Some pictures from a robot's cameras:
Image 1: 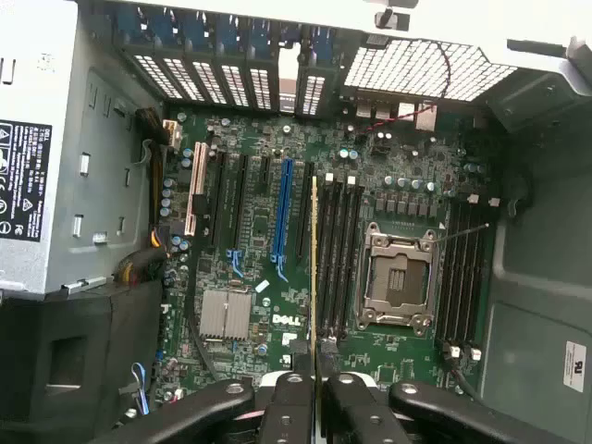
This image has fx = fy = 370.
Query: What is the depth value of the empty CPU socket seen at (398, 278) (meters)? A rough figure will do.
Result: The camera is 0.35 meters from the empty CPU socket seen at (398, 278).
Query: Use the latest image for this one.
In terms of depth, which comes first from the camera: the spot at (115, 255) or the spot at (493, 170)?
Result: Going with the spot at (115, 255).
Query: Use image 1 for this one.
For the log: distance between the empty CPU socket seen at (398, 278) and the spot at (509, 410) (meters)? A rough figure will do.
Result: Looks like 0.14 meters.
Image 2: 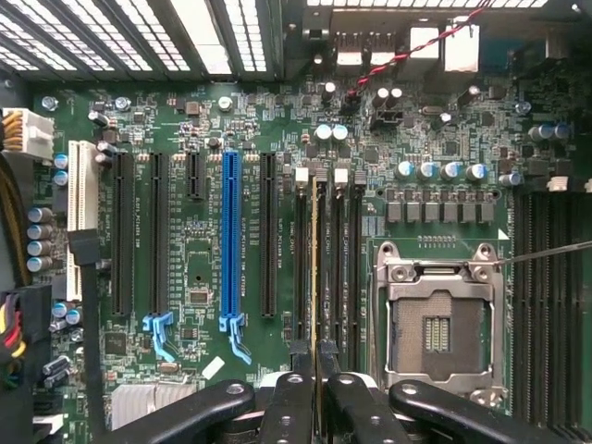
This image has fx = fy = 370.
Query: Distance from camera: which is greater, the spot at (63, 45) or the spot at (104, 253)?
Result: My answer is the spot at (104, 253).
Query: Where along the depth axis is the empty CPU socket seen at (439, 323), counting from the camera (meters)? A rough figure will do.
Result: Its depth is about 0.21 meters.
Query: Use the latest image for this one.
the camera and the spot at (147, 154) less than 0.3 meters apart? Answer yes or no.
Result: Yes.
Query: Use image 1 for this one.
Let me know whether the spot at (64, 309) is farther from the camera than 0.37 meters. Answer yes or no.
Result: No.
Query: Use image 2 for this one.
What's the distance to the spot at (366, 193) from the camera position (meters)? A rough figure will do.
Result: About 0.21 meters.
